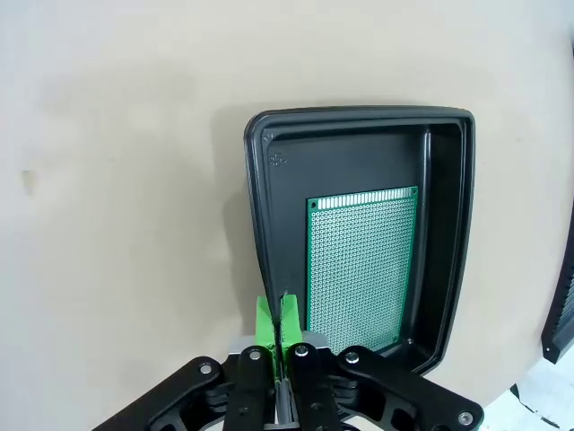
The range from the camera to the black tray @ (360, 126) is 13.0cm.
Looking through the camera, the spot at pixel (204, 147) is about 15.0cm away.
As far as I can tell, the green board @ (361, 264) is 17.3cm from the camera.
Of the spot at pixel (401, 355) and the spot at pixel (375, 50), the camera is closer to the spot at pixel (375, 50).
